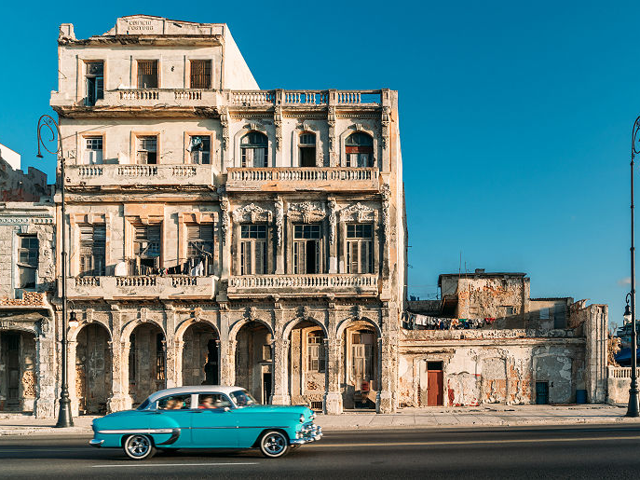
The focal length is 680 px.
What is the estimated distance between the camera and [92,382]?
3372 cm

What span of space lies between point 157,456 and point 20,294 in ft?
63.8

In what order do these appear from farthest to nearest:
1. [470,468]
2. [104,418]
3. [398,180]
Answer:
1. [398,180]
2. [104,418]
3. [470,468]

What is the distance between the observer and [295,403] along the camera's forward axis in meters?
33.9

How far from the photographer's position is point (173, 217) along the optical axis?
110 feet

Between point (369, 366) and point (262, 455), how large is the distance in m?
20.1

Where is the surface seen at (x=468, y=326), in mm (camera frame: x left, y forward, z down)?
(-8252, 37468, 4826)

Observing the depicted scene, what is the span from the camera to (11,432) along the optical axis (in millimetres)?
25441

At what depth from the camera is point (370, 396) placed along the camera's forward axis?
35.0m

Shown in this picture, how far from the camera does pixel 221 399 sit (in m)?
16.5

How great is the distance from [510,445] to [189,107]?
2333cm

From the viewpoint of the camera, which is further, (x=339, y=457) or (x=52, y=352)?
(x=52, y=352)

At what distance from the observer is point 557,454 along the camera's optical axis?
605 inches

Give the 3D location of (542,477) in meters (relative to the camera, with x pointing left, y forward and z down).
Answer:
(-4.23, 12.73, 4.51)

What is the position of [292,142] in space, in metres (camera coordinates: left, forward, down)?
(1.36, 34.20, -4.94)

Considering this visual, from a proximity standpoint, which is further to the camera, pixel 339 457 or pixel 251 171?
pixel 251 171

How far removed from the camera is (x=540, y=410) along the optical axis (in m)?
30.3

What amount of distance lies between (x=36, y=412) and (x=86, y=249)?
8.03 meters

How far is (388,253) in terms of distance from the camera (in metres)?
32.7

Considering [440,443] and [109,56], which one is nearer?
[440,443]

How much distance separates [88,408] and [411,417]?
52.6 feet

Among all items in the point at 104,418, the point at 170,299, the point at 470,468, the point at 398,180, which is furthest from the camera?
the point at 398,180

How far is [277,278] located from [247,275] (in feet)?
4.68
